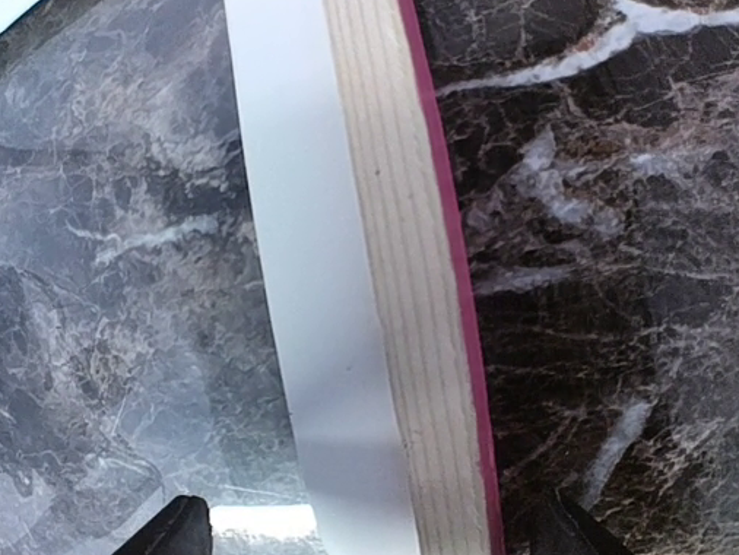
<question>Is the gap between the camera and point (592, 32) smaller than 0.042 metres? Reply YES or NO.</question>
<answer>NO</answer>
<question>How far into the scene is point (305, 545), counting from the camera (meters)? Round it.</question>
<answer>0.12</answer>
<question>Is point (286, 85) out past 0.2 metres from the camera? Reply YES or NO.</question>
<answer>NO</answer>
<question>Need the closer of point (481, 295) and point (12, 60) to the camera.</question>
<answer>point (481, 295)</answer>
